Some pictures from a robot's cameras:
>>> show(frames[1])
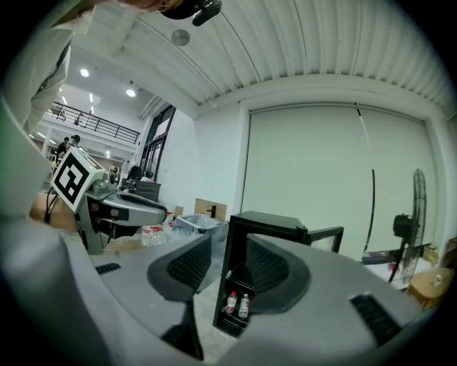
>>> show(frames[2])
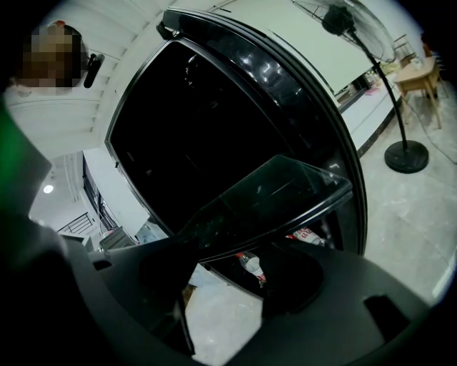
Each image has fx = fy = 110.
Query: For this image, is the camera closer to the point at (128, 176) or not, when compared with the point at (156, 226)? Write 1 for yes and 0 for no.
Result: 1
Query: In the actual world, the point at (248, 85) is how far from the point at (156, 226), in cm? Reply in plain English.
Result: Around 74.9 cm, point to point.
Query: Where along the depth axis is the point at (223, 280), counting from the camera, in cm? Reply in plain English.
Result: Looks like 27.0 cm.
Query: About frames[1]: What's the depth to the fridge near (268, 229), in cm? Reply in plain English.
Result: 45.6 cm from the camera.
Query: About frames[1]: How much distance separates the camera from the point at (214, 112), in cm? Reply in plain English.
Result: Approximately 180.1 cm.
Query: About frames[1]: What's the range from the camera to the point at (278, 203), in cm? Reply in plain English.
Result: Depth: 123.3 cm.
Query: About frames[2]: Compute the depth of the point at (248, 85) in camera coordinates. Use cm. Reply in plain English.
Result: Around 12.4 cm.
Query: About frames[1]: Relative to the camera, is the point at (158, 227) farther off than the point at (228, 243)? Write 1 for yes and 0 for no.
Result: 1
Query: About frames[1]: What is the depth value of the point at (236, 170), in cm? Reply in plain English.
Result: 138.8 cm, roughly.
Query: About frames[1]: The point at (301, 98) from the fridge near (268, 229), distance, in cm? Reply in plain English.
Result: They're about 176.4 cm apart.
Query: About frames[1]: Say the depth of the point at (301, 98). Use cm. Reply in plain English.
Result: I'd estimate 113.8 cm.
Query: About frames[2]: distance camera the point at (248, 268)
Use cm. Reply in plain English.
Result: Its depth is about 32.6 cm.
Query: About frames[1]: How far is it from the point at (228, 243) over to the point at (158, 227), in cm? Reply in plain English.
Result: approx 108.9 cm
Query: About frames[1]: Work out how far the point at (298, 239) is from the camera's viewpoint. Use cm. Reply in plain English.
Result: Roughly 37.2 cm from the viewpoint.
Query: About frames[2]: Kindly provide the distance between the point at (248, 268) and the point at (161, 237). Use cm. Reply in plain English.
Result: Straight line: 55.8 cm.
